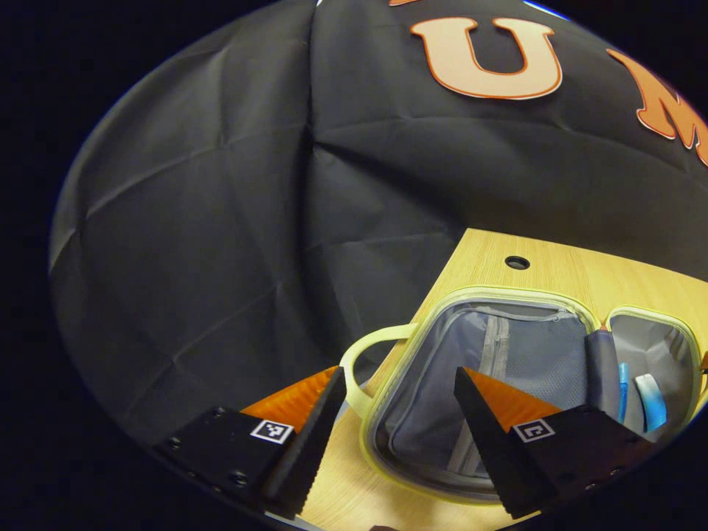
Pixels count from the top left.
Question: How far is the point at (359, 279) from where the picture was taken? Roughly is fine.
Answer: 72 cm

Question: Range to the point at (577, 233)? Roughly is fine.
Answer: 36 cm

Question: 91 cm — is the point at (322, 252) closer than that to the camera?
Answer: yes

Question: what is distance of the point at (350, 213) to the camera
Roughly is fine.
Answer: 64 cm

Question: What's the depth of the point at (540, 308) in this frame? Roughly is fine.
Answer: 23 cm

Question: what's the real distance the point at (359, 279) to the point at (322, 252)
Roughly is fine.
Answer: 15 cm

